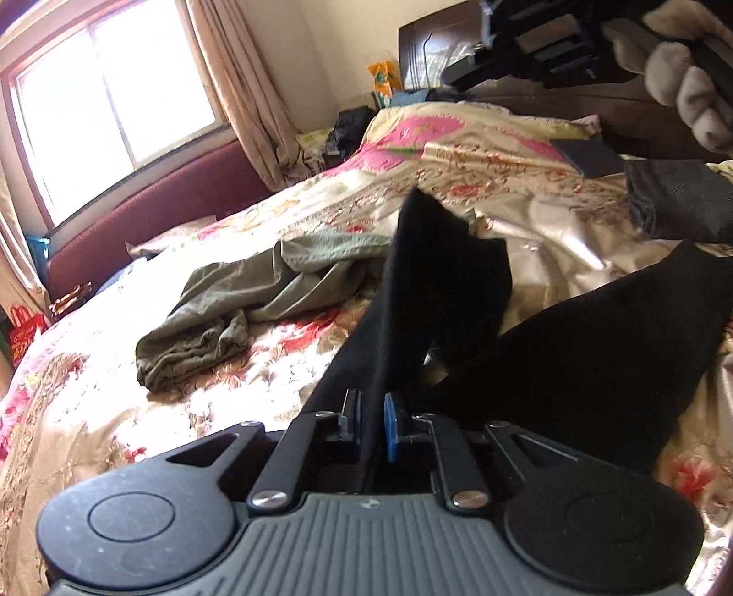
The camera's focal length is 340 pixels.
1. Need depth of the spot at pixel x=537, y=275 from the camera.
14.0 inches
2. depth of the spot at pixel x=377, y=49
56.5 inches
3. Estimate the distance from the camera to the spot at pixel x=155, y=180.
65.6 inches
